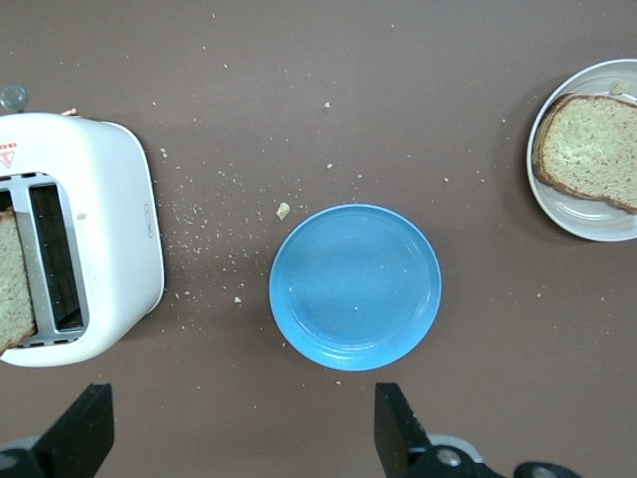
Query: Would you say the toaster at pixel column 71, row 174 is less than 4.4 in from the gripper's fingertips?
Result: no
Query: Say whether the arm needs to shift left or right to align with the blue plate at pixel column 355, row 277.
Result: right
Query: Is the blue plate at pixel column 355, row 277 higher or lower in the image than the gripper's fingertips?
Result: higher
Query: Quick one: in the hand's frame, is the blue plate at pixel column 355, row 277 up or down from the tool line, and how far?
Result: down 1.3 in
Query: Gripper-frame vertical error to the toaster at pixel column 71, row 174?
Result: up 3.4 in
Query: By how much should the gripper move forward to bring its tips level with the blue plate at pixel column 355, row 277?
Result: 14.4 in
